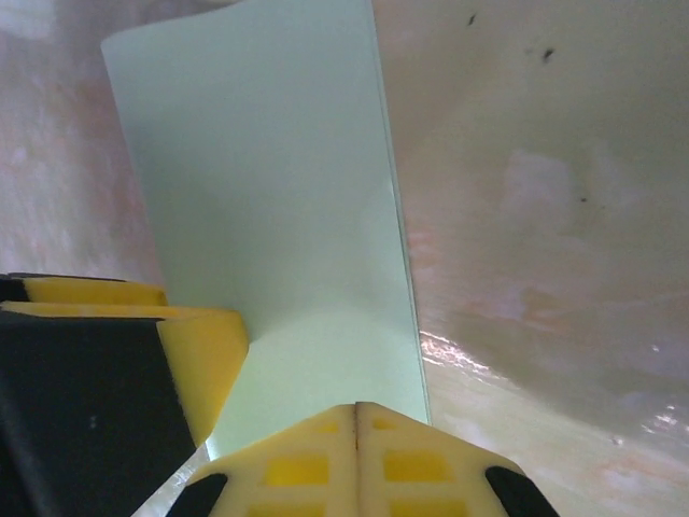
Query: In this picture, how far from the camera is the paper located at (269, 183)? Round it. Reply in plain English.
Result: 0.13 metres or so.
Query: In this picture, how far from the camera is pixel (496, 43)? Round it. Reply in plain English.
Result: 0.08 metres or so.
Query: In this picture, how far from the camera is pixel (140, 91)? Round it. Reply in plain English.
Result: 0.16 metres or so.
Query: In this picture, how far from the camera is pixel (643, 163)? Round it. Reply in plain English.
Result: 0.07 metres or so.
Query: In this picture, how far from the camera is pixel (395, 479)? Round it. Reply in plain English.
Result: 0.07 metres or so.
Query: In this picture, how far from the camera is pixel (140, 234)? Round it. Reply in plain English.
Result: 0.19 metres or so.
